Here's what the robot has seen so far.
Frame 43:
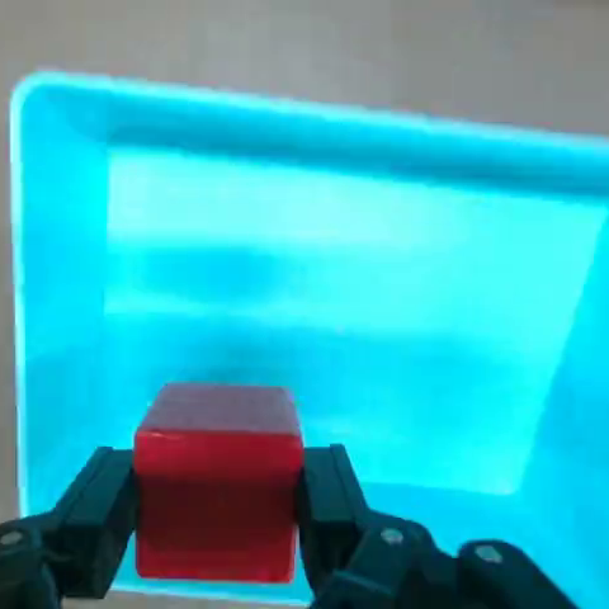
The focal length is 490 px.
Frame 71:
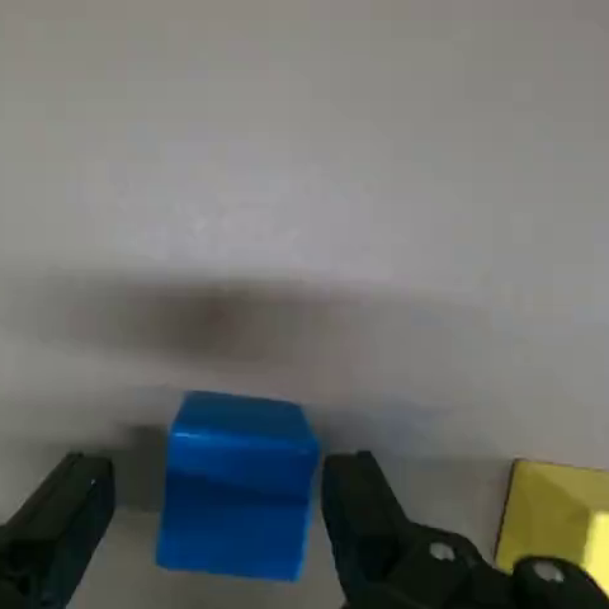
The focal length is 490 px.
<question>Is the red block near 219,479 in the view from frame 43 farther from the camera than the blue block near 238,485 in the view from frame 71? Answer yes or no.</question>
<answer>No</answer>
